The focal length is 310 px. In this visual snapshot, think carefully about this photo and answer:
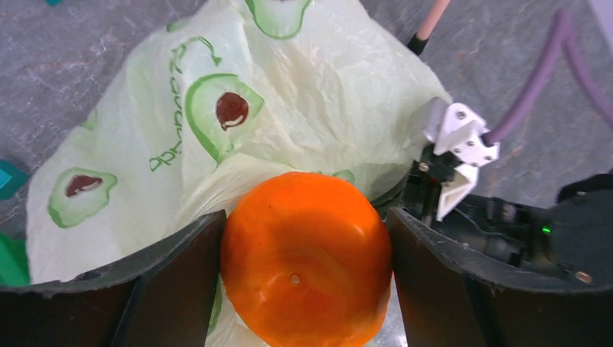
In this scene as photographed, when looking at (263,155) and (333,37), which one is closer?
(263,155)

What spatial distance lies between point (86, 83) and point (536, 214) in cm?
39.4

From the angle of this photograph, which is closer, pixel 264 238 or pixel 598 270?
pixel 264 238

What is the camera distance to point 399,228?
0.12 m

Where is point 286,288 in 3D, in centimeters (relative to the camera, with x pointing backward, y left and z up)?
(-11.3, 0.9, -4.1)

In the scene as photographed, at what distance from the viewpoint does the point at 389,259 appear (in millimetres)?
125

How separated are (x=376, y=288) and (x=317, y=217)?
35mm

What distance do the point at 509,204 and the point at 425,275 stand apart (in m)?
0.19

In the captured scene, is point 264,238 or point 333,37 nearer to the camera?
point 264,238

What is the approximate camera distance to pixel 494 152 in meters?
0.19

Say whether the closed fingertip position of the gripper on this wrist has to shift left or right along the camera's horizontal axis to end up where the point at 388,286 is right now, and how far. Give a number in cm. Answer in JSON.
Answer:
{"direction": "right", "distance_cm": 3.3}

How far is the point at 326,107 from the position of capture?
0.20 metres

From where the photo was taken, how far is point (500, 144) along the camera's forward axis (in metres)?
0.41

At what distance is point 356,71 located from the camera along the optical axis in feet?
0.68

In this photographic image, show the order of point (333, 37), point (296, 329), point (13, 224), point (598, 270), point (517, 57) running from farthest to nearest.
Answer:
point (517, 57)
point (13, 224)
point (333, 37)
point (598, 270)
point (296, 329)

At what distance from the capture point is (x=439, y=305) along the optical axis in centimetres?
8.8

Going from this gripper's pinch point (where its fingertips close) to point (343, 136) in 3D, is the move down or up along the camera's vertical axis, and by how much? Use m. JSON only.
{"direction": "up", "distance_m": 0.044}

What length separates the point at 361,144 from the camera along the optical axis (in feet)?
0.73

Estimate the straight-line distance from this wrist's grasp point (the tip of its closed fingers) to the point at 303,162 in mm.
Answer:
54

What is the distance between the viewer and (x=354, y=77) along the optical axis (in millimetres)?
208

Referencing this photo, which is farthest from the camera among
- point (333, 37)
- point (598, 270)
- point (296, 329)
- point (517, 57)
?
point (517, 57)

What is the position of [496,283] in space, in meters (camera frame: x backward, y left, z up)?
(-0.063, -0.037, -0.022)

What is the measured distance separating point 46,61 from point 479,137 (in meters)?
0.36

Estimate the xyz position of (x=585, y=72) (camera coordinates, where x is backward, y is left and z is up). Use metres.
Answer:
(-0.459, -0.406, 0.151)

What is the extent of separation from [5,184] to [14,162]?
30 mm

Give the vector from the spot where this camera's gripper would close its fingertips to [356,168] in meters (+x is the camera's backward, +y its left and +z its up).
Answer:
(-0.087, -0.036, 0.023)

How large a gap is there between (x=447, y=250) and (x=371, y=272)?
0.106 feet
